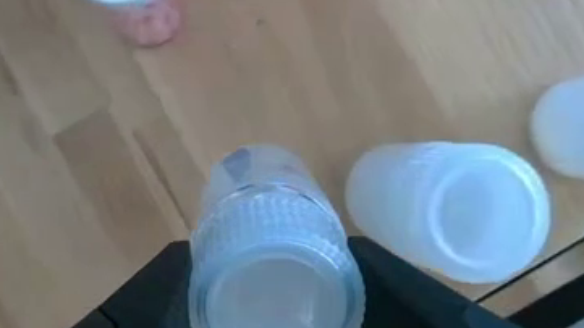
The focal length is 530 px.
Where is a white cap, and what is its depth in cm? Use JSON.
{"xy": [270, 277], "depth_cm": 8.5}
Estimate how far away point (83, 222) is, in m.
0.323
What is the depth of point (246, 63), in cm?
17.4
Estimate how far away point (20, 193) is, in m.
0.321
